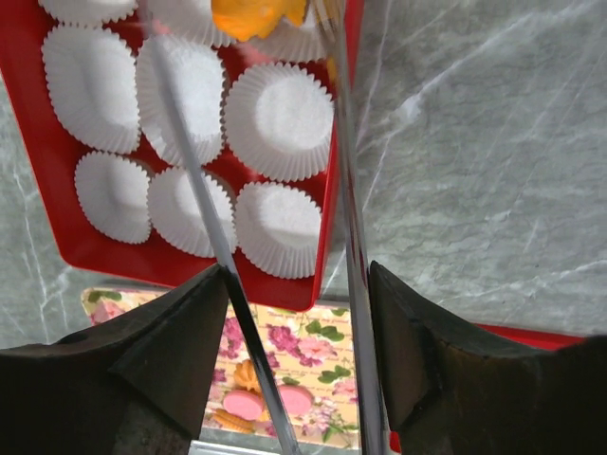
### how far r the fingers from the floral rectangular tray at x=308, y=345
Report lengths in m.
0.238 m

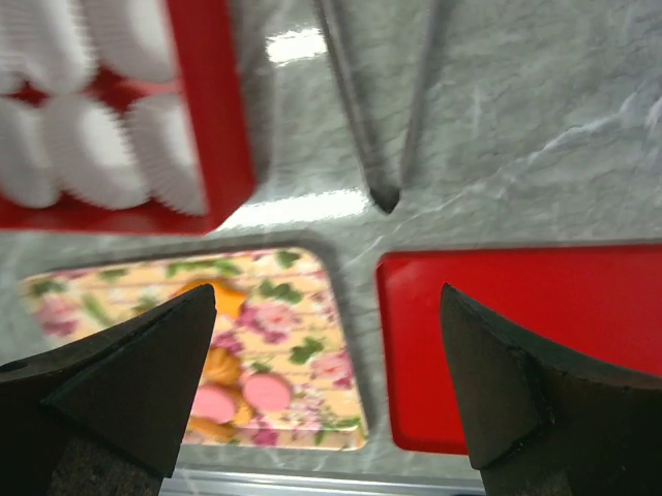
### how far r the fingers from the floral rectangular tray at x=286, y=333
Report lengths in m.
0.204 m

